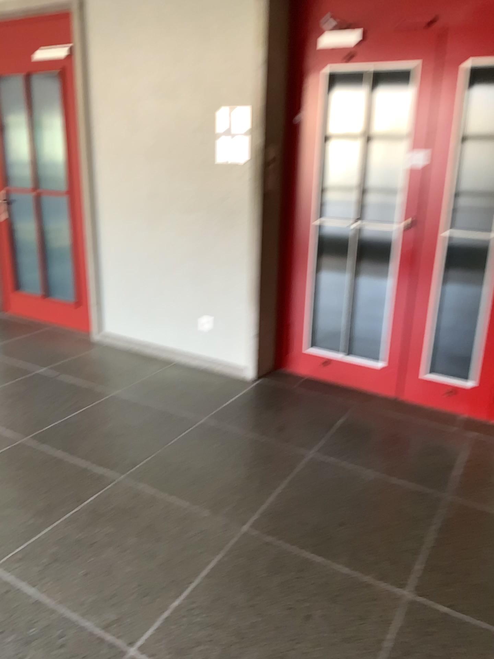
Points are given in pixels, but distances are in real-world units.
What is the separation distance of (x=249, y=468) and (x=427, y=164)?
1916mm

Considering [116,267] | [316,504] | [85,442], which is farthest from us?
[116,267]

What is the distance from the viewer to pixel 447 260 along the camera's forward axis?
313 cm

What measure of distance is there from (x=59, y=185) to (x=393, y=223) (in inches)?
104

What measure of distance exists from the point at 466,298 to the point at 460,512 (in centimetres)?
127

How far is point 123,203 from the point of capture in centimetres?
397

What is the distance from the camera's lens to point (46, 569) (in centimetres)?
201

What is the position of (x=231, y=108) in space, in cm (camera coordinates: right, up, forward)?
(-10, 133, 332)

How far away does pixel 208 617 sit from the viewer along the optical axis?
1.81 meters

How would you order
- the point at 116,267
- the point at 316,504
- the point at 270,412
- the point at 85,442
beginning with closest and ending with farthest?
the point at 316,504
the point at 85,442
the point at 270,412
the point at 116,267

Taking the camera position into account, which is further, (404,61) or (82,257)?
(82,257)

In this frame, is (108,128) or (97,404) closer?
(97,404)

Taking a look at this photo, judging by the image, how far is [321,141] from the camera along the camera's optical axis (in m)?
3.33

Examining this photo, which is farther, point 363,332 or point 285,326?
point 285,326

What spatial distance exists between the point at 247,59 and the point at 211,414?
2.08m

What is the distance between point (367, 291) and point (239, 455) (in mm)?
1348

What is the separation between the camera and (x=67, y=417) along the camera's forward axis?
10.2 feet

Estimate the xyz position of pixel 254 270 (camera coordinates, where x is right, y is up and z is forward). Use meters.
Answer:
(0.04, 0.37, 3.56)

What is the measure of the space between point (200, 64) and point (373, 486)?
8.66 feet

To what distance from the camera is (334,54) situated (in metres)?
3.17

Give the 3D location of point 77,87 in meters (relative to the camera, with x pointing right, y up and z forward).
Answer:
(-1.23, 1.73, 3.95)

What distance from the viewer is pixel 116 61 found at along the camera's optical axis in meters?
3.69

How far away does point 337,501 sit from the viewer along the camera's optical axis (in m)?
2.43
